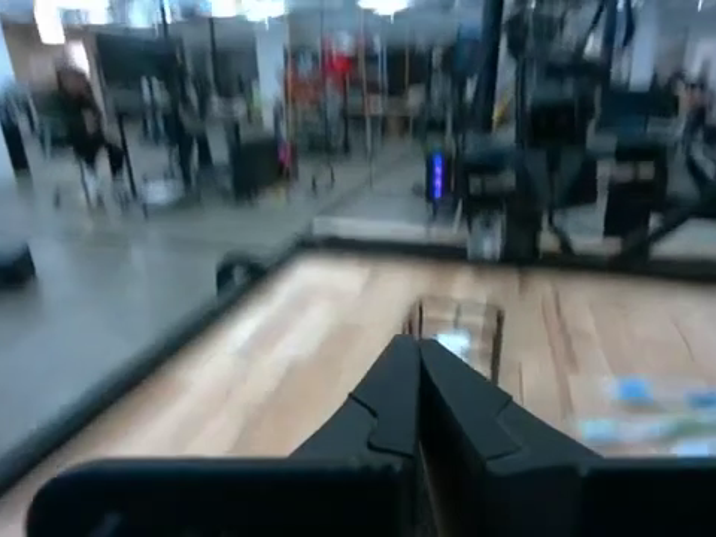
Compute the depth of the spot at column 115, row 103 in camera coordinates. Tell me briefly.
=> Somewhere near 3.77 m.
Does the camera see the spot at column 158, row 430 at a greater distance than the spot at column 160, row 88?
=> Nope.
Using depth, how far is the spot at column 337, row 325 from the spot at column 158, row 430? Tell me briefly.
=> 0.24 m
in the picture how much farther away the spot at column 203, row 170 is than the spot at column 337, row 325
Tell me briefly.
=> Around 3.51 m, I think.
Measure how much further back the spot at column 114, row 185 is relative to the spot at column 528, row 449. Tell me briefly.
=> 3.91 m, approximately.
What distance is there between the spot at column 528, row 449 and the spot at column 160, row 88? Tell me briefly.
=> Close to 4.32 m.
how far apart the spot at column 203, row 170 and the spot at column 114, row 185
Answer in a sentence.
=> It's about 0.71 m.
